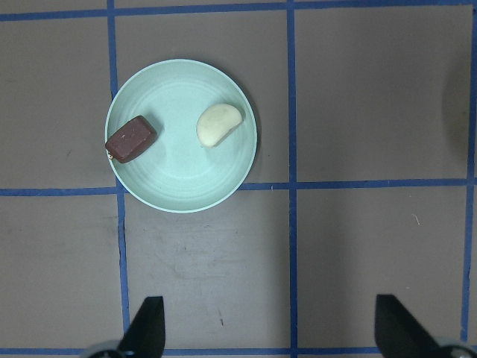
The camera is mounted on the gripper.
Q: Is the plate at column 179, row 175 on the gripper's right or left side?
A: left
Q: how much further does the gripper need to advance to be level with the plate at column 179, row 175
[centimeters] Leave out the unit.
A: 31.9
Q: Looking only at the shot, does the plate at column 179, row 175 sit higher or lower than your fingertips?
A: higher
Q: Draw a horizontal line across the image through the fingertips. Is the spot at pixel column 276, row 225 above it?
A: yes
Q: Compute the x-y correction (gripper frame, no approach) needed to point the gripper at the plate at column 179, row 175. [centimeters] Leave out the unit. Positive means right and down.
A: [-9.6, -3.0]
